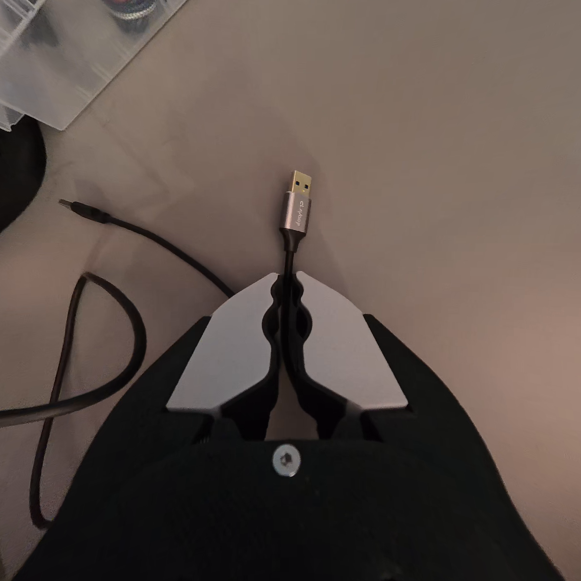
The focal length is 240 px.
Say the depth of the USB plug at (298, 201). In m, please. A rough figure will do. 0.14
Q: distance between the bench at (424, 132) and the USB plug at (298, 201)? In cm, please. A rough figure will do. 8
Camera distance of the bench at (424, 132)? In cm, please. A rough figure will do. 13
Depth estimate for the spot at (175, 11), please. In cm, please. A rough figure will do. 18
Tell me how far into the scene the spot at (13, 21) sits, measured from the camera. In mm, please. 145
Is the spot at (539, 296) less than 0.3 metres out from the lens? yes
